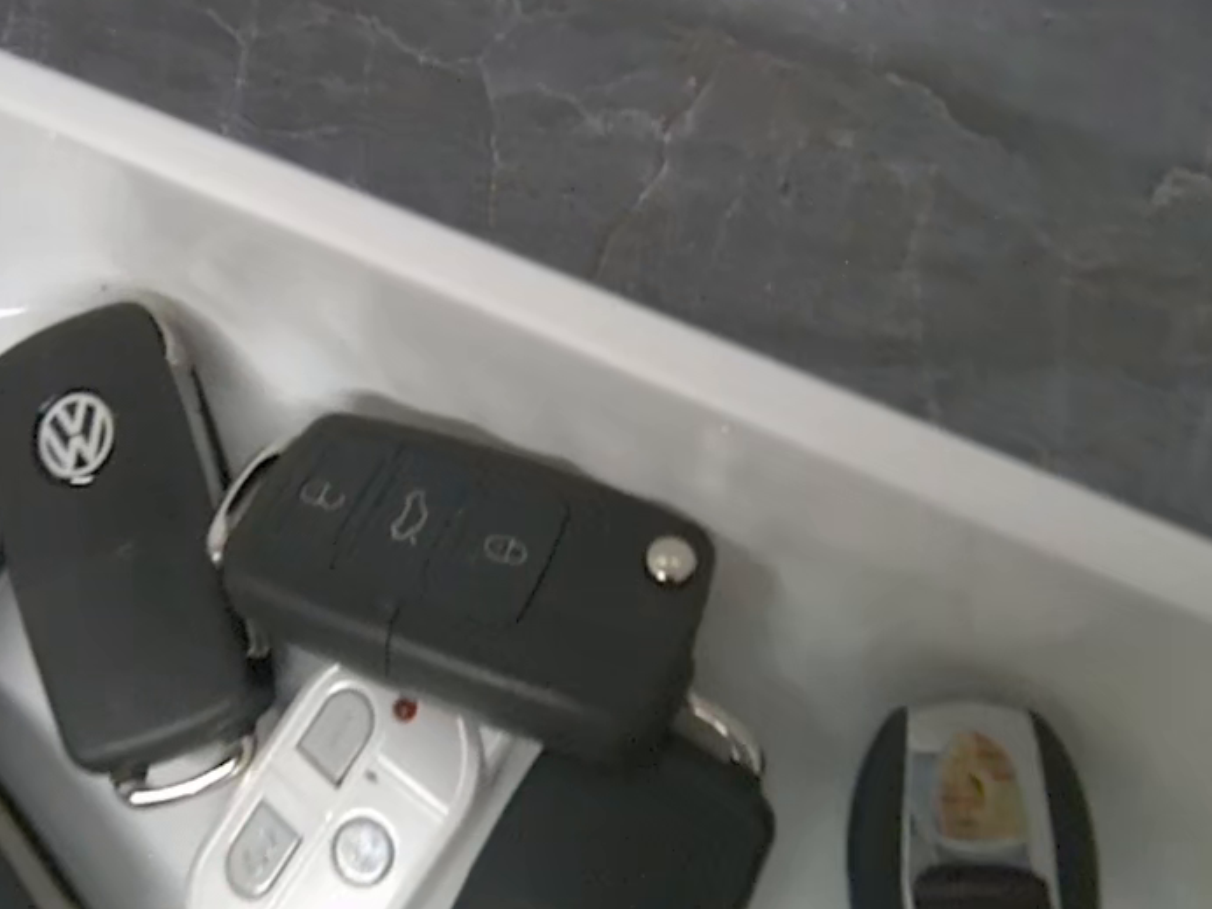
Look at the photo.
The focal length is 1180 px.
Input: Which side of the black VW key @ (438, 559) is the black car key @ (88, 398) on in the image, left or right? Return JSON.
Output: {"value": "left"}
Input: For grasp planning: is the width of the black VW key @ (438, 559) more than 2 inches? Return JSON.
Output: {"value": false}
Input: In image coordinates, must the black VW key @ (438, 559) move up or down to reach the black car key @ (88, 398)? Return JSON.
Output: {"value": "up"}
